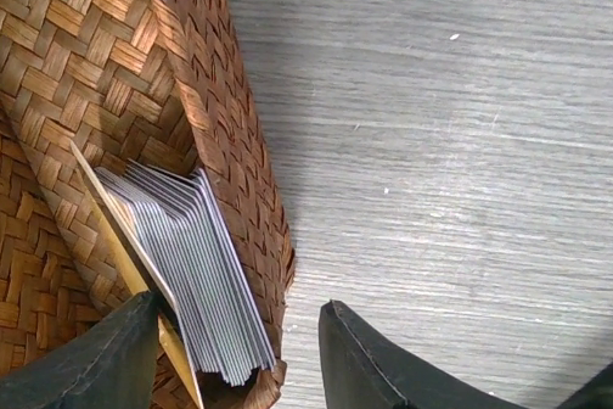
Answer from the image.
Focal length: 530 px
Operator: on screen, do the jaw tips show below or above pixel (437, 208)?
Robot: below
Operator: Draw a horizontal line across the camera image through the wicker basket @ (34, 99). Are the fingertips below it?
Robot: yes
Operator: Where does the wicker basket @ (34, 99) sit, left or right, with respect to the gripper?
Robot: left
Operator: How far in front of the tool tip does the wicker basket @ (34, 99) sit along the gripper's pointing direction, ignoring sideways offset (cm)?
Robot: 8.7
